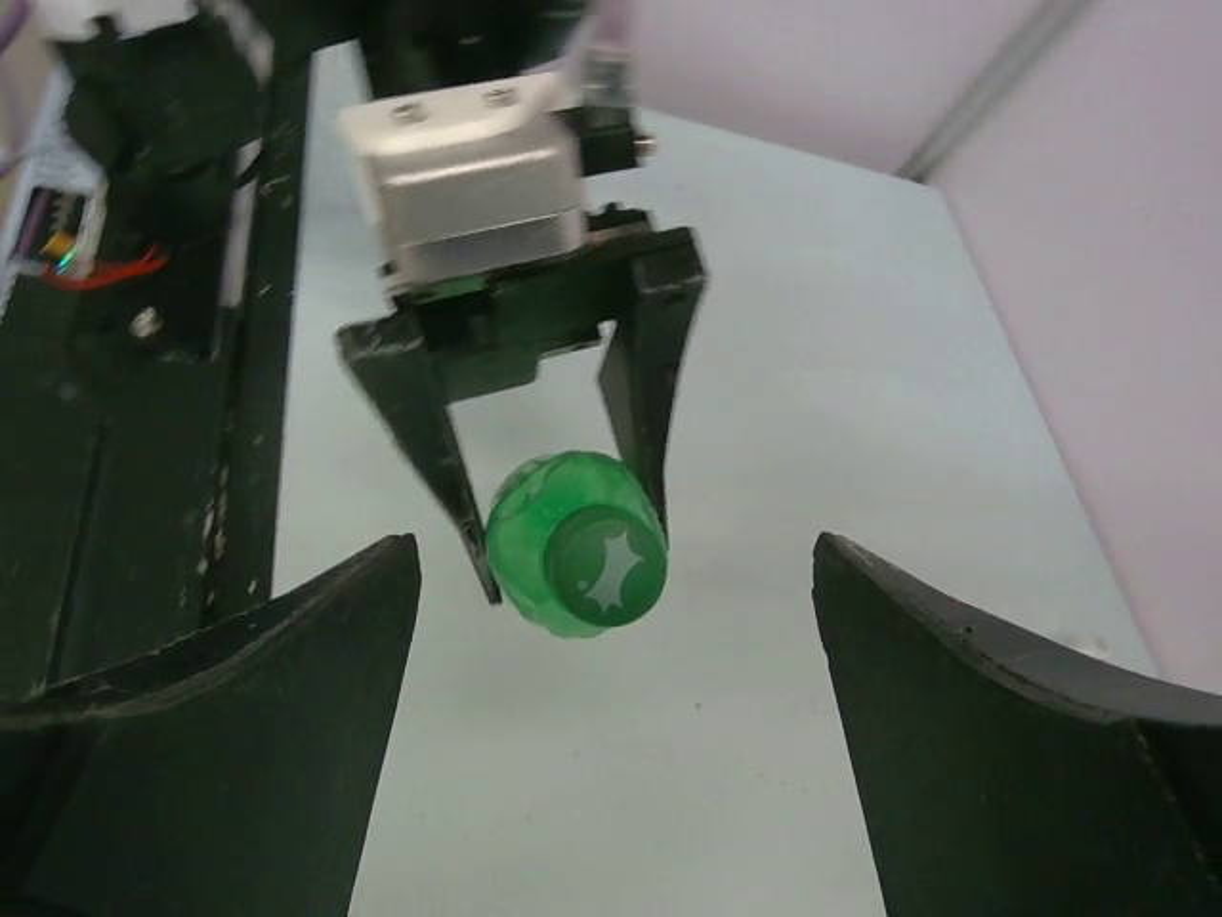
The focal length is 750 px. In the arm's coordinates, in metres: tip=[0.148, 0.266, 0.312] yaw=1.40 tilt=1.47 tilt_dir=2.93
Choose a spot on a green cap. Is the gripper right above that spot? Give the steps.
Green cap: pixel (604, 562)
Going straight down, the gripper lands at: (397, 786)
Gap right in the image ~ 0.011 m
Gap up in the image ~ 0.014 m
Image right, in the arm's axes = (cos(yaw), sin(yaw)) = (cos(1.40), sin(1.40)) = (0.170, 0.985)
Image up, in the arm's axes = (-sin(yaw), cos(yaw)) = (-0.985, 0.170)
Move = gap right * image right + gap up * image up = 0.011 * (0.170, 0.985) + 0.014 * (-0.985, 0.170) = (-0.012, 0.013) m
Target = tip + move = (0.148, 0.266) + (-0.012, 0.013) = (0.136, 0.279) m
Length of the move = sqrt((-0.012)**2 + 0.013**2) = 0.018 m
Lined up (within 0.02 m)? 0.018 < 0.02, so yes
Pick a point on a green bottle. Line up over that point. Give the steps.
Green bottle: pixel (575, 533)
Going straight down, the gripper lands at: (397, 786)
Gap right in the image ~ 0.003 m
Gap up in the image ~ 0.020 m
Image right, in the arm's axes = (cos(yaw), sin(yaw)) = (cos(1.40), sin(1.40)) = (0.170, 0.985)
Image up, in the arm's axes = (-sin(yaw), cos(yaw)) = (-0.985, 0.170)
Move = gap right * image right + gap up * image up = 0.003 * (0.170, 0.985) + 0.020 * (-0.985, 0.170) = (-0.019, 0.006) m
Target = tip + move = (0.148, 0.266) + (-0.019, 0.006) = (0.129, 0.272) m
Length of the move = sqrt((-0.019)**2 + 0.006**2) = 0.01992 m
Lined up before moving (within 0.02 m)? 0.01992 < 0.02, so yes
